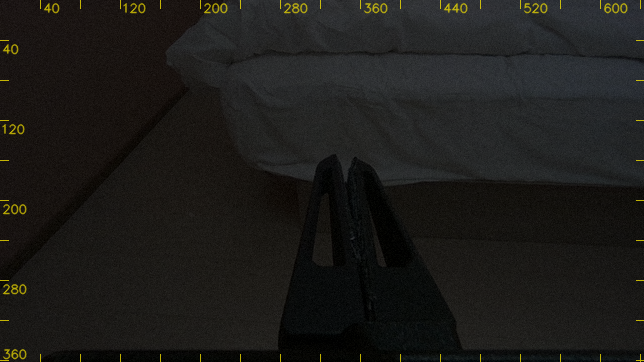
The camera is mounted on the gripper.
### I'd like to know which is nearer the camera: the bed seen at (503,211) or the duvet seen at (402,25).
The duvet is in front.

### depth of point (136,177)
The camera is 1357 millimeters from point (136,177).

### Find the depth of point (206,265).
Approximately 1019 millimeters.

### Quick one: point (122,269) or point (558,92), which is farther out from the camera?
I'd go with point (122,269).

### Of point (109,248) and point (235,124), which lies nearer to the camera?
Point (235,124).

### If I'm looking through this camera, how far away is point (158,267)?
Somewhere near 1018 millimeters.

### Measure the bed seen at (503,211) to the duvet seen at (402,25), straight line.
The distance is about 628 millimeters.

